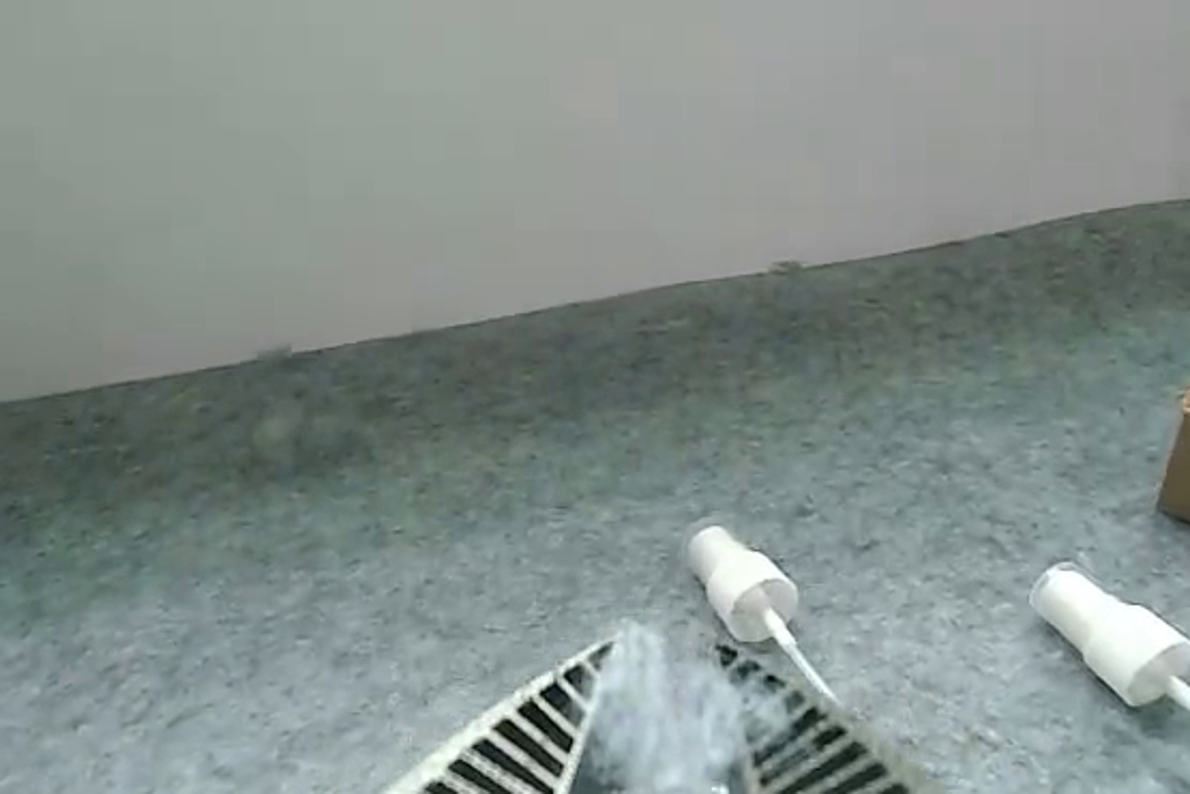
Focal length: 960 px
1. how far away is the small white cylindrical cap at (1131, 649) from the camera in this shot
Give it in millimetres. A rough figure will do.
about 254 millimetres
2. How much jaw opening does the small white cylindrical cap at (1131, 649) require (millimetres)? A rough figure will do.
about 19 millimetres
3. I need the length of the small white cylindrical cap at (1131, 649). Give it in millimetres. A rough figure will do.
about 44 millimetres
